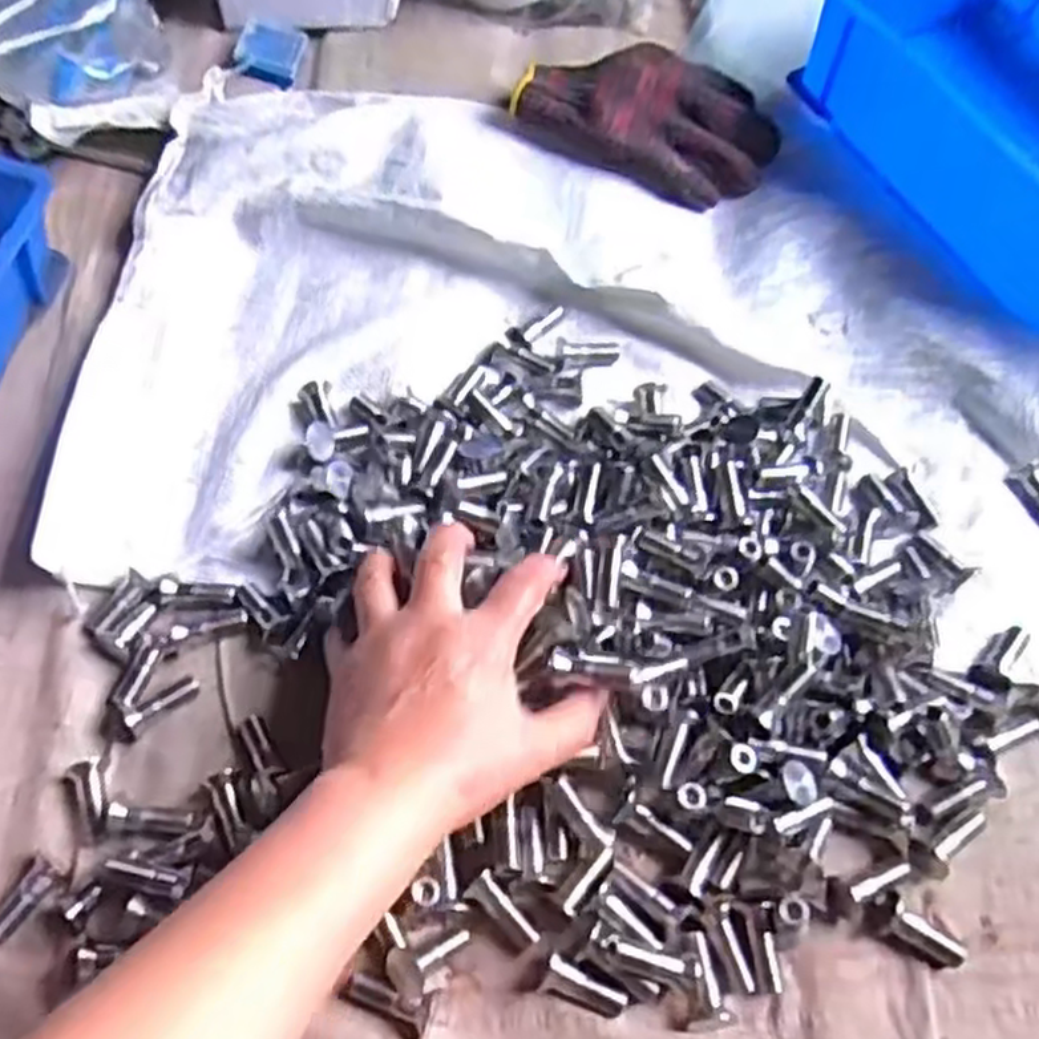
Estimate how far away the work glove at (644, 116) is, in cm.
63.4
